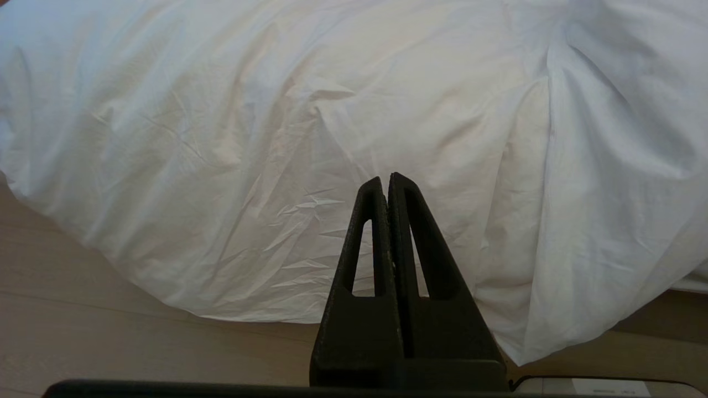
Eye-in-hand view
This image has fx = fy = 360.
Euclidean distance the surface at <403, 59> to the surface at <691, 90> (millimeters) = 285
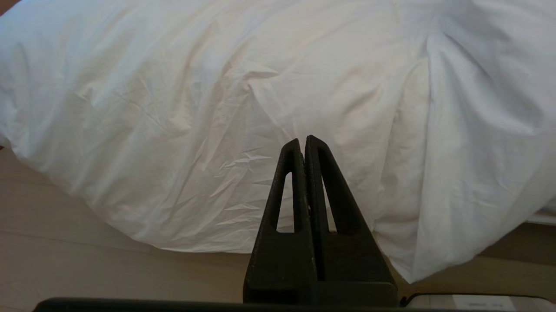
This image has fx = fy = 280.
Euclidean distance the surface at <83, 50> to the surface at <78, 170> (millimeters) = 232
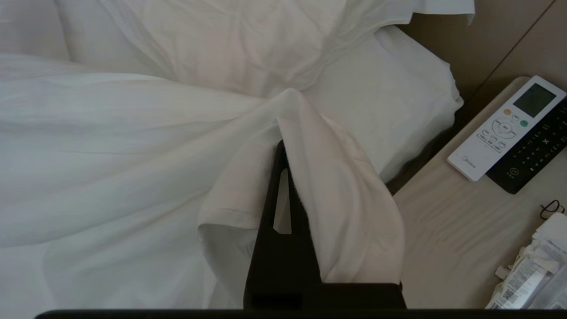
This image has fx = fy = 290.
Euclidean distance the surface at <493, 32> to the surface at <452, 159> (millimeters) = 226
